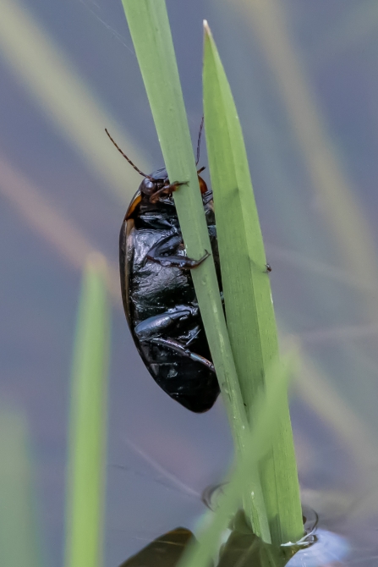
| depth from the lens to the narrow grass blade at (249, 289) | 8.3 cm |
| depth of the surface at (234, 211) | 8.1 cm |
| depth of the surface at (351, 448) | 11.5 cm |
